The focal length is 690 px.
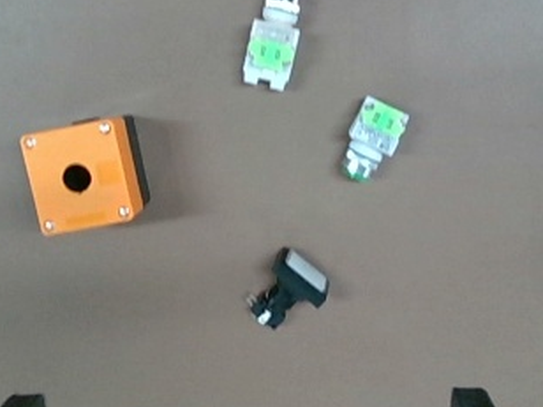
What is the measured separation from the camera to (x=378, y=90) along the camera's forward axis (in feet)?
1.812

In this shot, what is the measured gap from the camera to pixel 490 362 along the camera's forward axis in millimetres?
598

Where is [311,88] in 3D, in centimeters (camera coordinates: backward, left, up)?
(-55.4, -3.3, 9.4)

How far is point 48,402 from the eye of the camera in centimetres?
62.1

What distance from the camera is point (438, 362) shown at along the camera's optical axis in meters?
0.600

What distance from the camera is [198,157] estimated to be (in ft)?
1.869

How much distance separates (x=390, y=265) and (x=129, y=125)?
245 millimetres

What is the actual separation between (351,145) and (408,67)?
3.17 inches

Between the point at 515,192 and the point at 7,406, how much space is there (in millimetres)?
495

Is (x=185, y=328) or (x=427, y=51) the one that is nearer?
(x=427, y=51)

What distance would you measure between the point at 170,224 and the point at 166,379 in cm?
13.9

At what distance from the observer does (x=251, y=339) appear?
1.974 feet

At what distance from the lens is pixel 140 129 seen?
0.567m

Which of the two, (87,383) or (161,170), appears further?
(87,383)

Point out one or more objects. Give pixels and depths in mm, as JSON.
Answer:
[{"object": "orange box", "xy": [81, 178], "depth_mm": 525}]

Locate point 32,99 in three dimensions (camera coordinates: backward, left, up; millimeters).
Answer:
(-565, 197, 86)

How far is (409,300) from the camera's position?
1.933 ft
